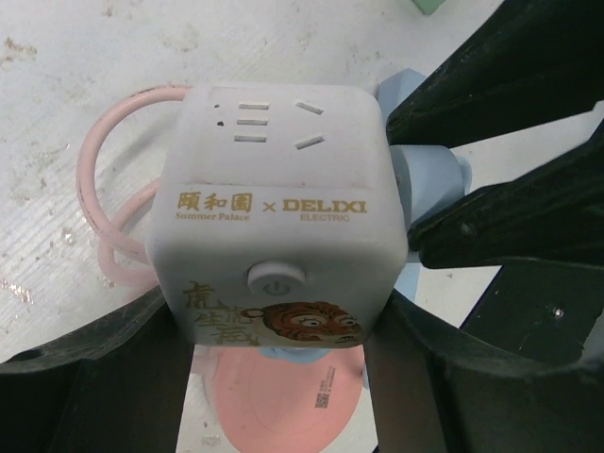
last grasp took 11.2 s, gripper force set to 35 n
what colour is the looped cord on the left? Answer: light pink
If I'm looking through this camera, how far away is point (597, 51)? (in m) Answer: 0.106 m
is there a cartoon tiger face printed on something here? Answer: yes, there is
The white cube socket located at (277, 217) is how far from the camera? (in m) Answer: 0.083 m
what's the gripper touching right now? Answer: it's touching a white cube-shaped power socket.
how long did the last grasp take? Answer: the last grasp took 11.2 s.
